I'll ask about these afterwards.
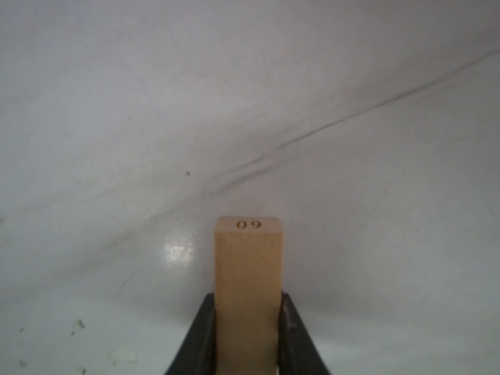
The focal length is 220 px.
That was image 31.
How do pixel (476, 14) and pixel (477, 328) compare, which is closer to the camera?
Pixel (476, 14).

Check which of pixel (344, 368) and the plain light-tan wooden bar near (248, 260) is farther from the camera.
Pixel (344, 368).

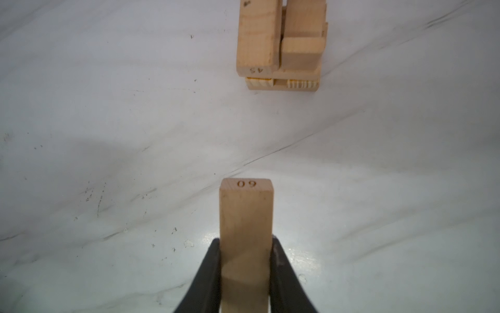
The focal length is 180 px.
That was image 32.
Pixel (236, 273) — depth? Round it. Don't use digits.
Eight centimetres.

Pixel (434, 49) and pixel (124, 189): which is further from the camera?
Pixel (124, 189).

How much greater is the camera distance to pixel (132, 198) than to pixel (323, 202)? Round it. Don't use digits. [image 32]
Five centimetres.

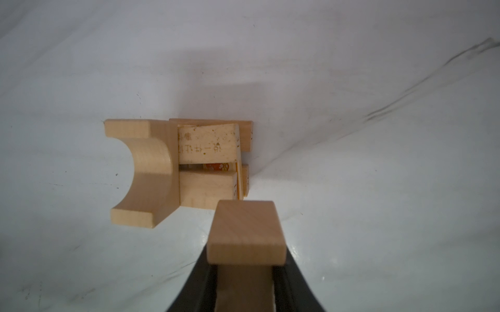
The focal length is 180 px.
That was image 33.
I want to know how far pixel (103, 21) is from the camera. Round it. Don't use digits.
Seventeen centimetres.

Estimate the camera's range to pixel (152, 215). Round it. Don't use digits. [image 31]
Nine centimetres.

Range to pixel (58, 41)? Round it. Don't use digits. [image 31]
Eight centimetres.

